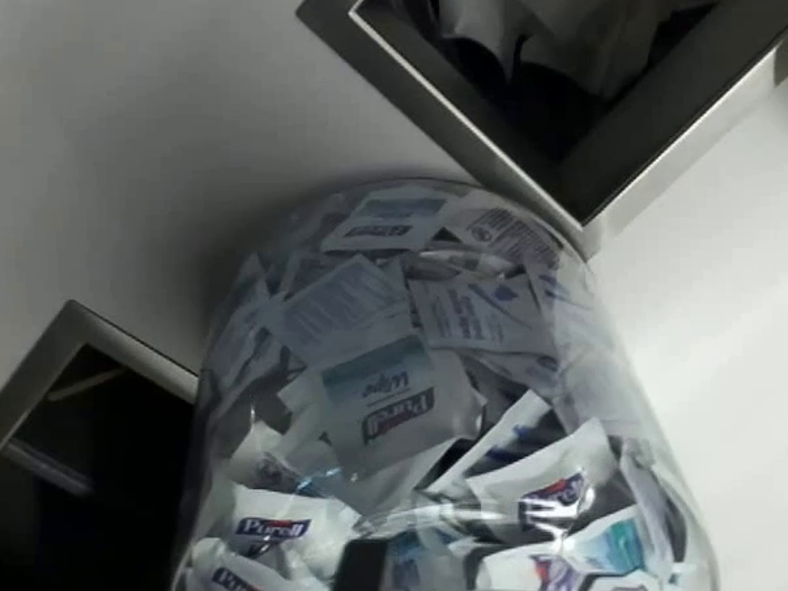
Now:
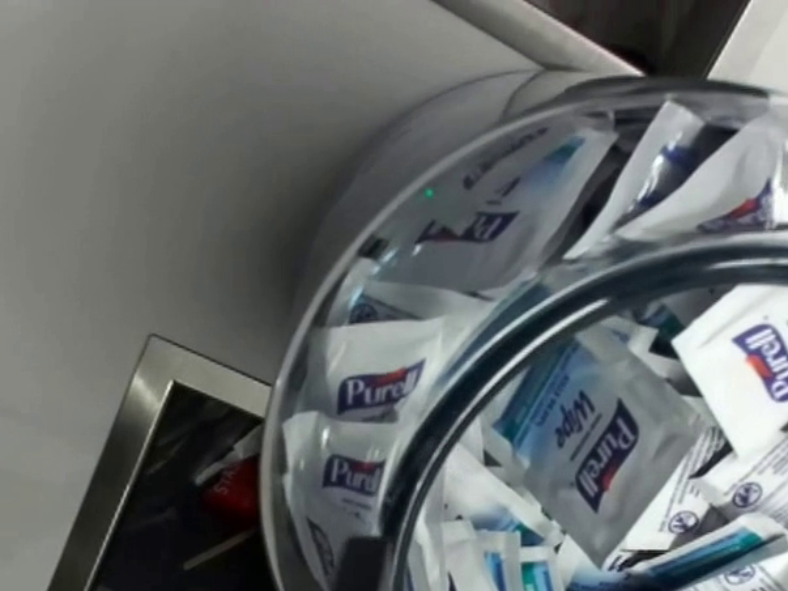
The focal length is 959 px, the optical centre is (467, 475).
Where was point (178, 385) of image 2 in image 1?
[88, 345]
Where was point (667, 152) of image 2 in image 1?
[517, 428]
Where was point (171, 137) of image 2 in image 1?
[120, 149]
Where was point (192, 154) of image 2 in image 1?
[137, 167]
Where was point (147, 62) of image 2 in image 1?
[109, 81]
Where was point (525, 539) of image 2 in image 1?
out of view
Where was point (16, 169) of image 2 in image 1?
out of view
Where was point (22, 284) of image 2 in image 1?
out of view
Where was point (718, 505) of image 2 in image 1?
out of view
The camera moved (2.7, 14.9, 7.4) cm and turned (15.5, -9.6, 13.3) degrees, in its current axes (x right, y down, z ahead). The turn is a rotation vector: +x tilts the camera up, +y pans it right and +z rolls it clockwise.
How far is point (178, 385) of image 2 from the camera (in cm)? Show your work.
In image 1: (88, 345)
Lens distortion: small
Corrected for the turn = (88, 345) rotated by (-15.5, 9.6, -13.3) degrees = (271, 674)
Parallax in y = 674 - 385 = 289 px
Pixels from centre = 674 - 475 = 199 px
Depth = (focal length × move down - pixels from centre × move ahead) / parallax = (959 × 14.9 - 199 × 7.4) / 289 = (14289.1 - 1472.6) / 289 = 12816.5 / 289 = 44.3 cm
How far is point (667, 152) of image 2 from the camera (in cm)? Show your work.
In image 1: (517, 428)
Lens distortion: small
Corrected for the turn = (517, 428) rotated by (-15.5, 9.6, -13.3) degrees = (702, 661)
Parallax in y = 661 - 152 = 509 px
Pixels from centre = 661 - 475 = 186 px
Depth = (focal length × move down - pixels from centre × move ahead) / parallax = (959 × 14.9 - 186 × 7.4) / 509 = (14289.1 - 1376.4) / 509 = 12912.7 / 509 = 25.4 cm
